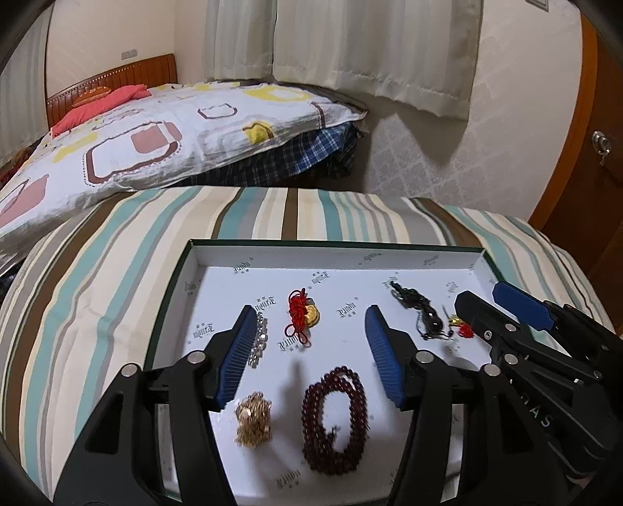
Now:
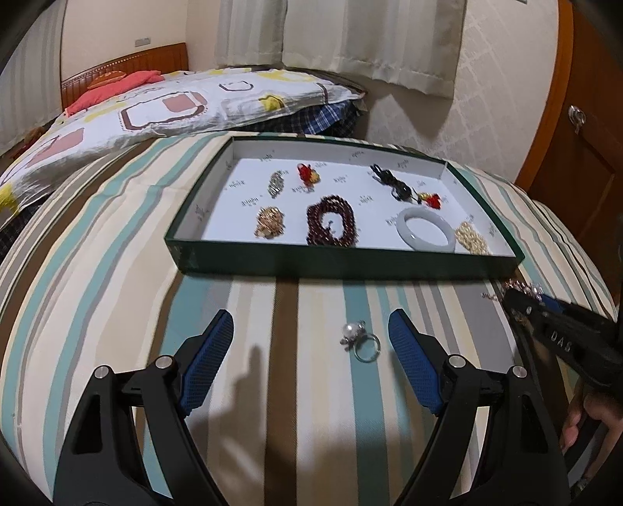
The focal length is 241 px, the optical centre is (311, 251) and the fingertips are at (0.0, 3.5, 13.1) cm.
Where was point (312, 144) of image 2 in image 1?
[310, 249]
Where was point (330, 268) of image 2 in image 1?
[332, 501]
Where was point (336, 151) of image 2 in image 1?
[342, 255]
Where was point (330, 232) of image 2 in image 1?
[333, 442]
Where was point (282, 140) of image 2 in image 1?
[263, 244]
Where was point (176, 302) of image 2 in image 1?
out of view
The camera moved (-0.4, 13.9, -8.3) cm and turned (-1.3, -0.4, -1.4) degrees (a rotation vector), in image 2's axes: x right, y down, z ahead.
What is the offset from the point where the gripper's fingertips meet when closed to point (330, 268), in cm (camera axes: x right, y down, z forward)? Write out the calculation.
Same point in image 1: (332, 501)
Lens distortion: too large to triangulate
Depth by eye ≈ 17.2 cm
Right of the camera = (x - centre x) × depth / focal length = (330 - 311) × 17.2 / 241 = 1.4 cm
Down from the camera = (y - centre y) × depth / focal length = (268 - 251) × 17.2 / 241 = 1.2 cm
From the fingertips = (right, down, depth) - fingertips = (1.4, 1.2, 17.2) - (0.0, 3.5, 13.1) = (1.4, -2.3, 4.1) cm
Between the fingers? no
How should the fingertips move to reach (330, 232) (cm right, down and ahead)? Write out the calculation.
Same point in image 1: (333, 442)
Lens distortion: too large to triangulate
Depth by eye ≈ 22.0 cm
Right of the camera = (x - centre x) × depth / focal length = (330 - 311) × 22.0 / 241 = 1.7 cm
Down from the camera = (y - centre y) × depth / focal length = (232 - 251) × 22.0 / 241 = -1.7 cm
From the fingertips = (right, down, depth) - fingertips = (1.7, -1.7, 22.0) - (0.0, 3.5, 13.1) = (1.7, -5.2, 8.9) cm
Between the fingers? no
